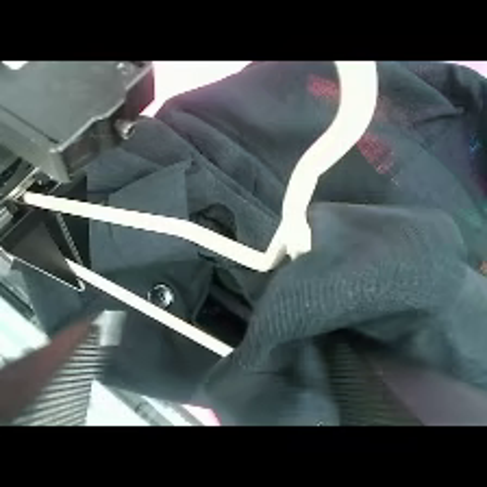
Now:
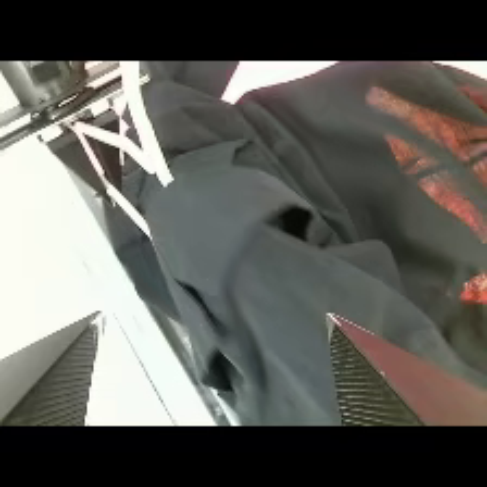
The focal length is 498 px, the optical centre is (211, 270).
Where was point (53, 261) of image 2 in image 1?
out of view
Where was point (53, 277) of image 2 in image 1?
out of view
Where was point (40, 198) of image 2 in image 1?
out of view
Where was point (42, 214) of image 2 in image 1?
out of view
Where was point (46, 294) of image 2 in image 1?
out of view
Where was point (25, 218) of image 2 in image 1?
out of view
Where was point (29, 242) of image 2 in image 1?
out of view
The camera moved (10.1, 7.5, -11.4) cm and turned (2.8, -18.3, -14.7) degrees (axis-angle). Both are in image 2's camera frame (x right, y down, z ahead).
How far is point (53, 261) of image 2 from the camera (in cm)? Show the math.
Match in image 1: out of view, so can't triangulate
Depth by eye: about 61.9 cm
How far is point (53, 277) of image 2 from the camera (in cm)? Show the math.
Match in image 1: out of view, so can't triangulate
Depth by eye: about 61.4 cm
